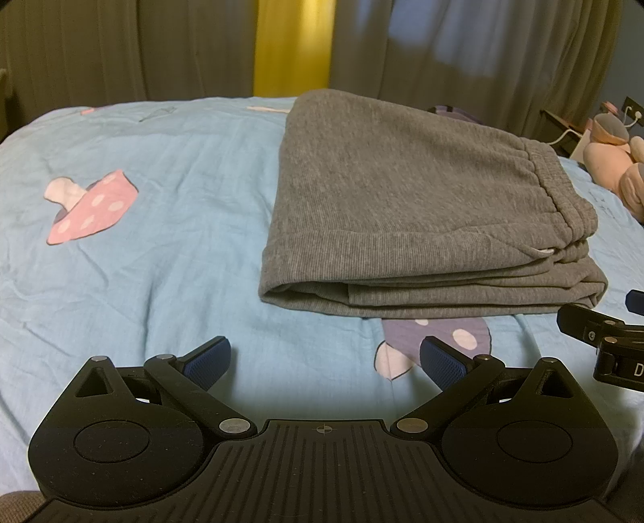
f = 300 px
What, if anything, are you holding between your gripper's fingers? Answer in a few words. nothing
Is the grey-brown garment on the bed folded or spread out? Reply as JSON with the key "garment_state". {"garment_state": "folded"}
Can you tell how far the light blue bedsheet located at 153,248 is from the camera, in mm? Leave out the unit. 192
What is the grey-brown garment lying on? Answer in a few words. a light blue bedsheet
